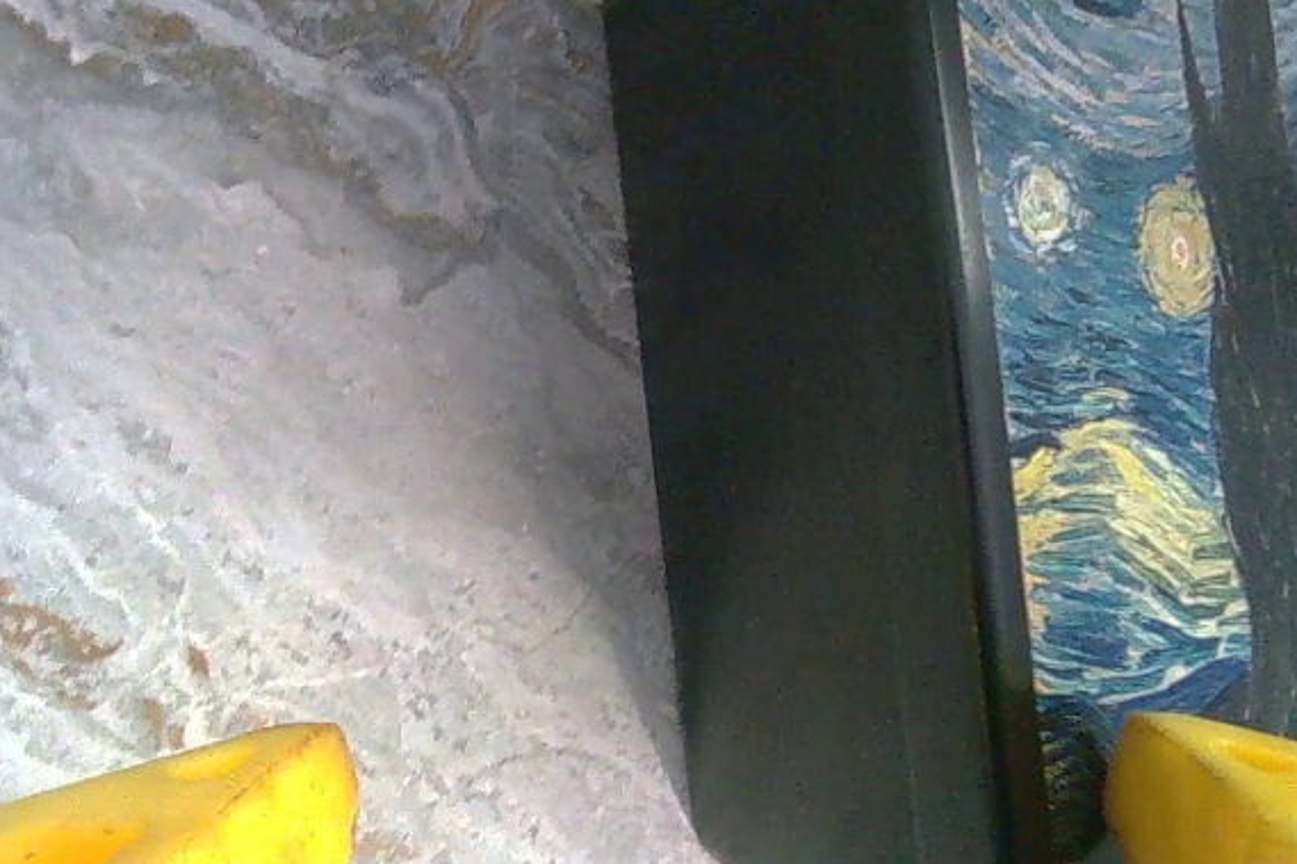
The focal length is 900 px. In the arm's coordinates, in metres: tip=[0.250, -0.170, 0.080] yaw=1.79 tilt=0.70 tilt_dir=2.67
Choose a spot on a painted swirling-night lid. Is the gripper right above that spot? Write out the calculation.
Painted swirling-night lid: at (1138, 386)
Going straight down, the gripper lands at: (541, 665)
Offset right in the picture ≈ 0.041 m
Offset up in the picture ≈ 0.040 m
Picture right, in the arm's axes = (cos(yaw), sin(yaw)) = (cos(1.79), sin(1.79)) = (-0.217, 0.976)
Picture up, in the arm's axes = (-sin(yaw), cos(yaw)) = (-0.976, -0.217)
Move = offset right · picture right + offset up · picture up = 0.041 · (-0.217, 0.976) + 0.040 · (-0.976, -0.217) = (-0.048, 0.031) m
Target = tip + move = (0.250, -0.170) + (-0.048, 0.031) = (0.202, -0.139) m
Distance to move = √((-0.048)² + 0.031²) = 0.057 m
Lined up (within 0.02 m)? 0.057 ≥ 0.02, so no
